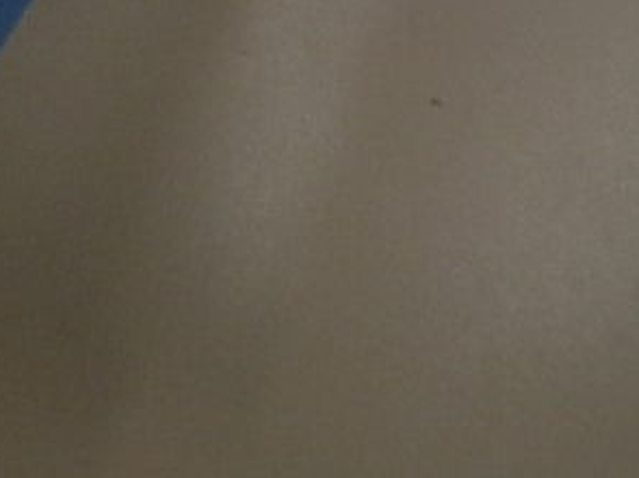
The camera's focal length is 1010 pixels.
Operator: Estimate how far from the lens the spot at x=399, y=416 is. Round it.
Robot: Approx. 27 centimetres.
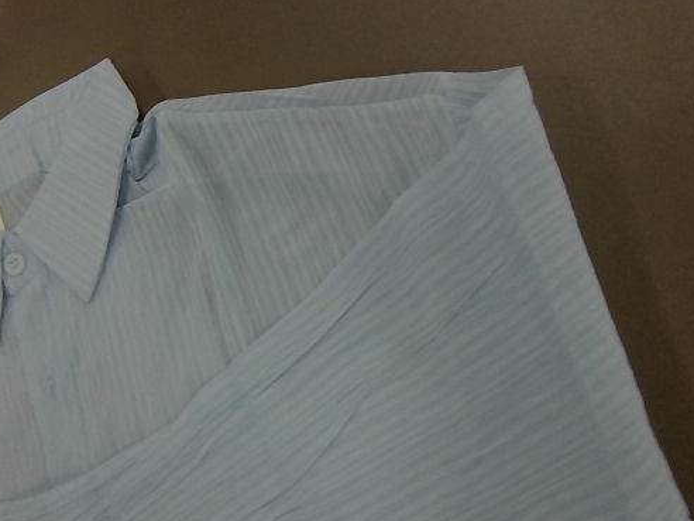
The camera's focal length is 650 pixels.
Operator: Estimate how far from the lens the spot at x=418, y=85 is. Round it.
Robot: Approx. 28 centimetres.
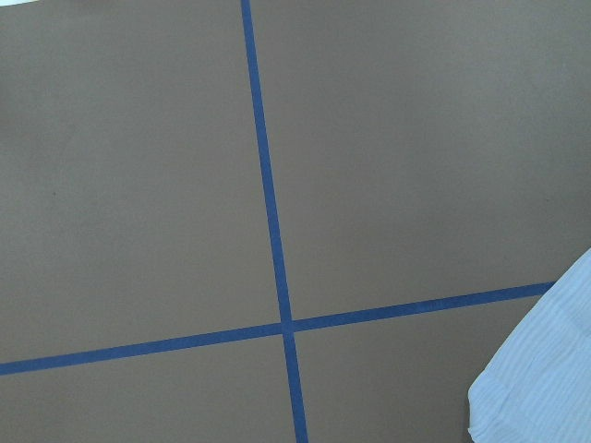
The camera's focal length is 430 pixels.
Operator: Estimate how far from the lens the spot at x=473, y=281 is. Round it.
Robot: Approx. 39 centimetres.
